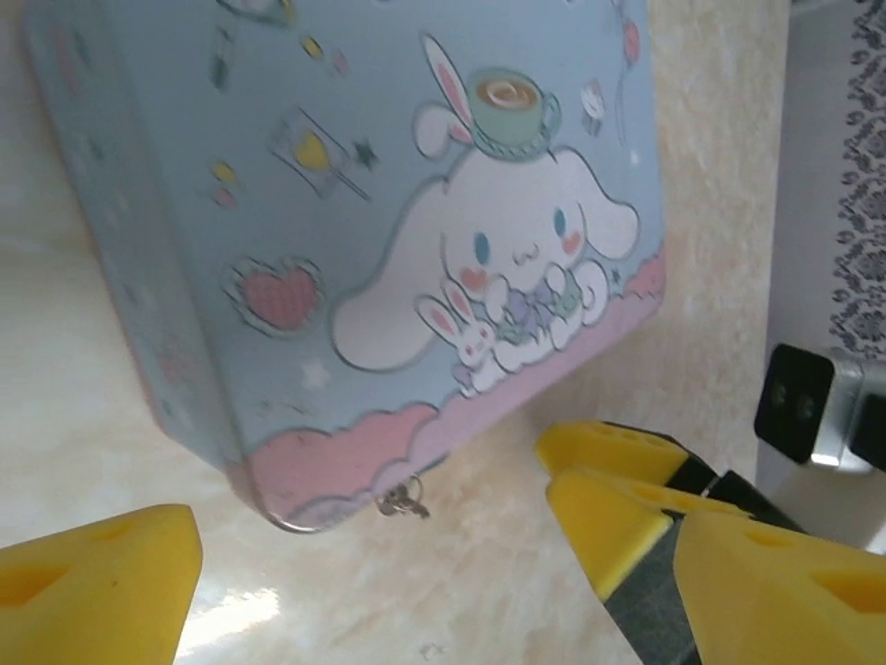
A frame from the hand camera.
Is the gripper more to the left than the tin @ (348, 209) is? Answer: No
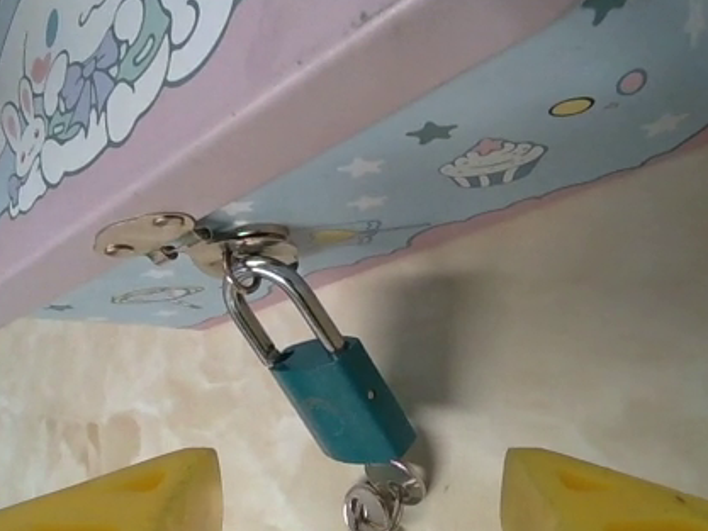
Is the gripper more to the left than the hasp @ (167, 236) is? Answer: No
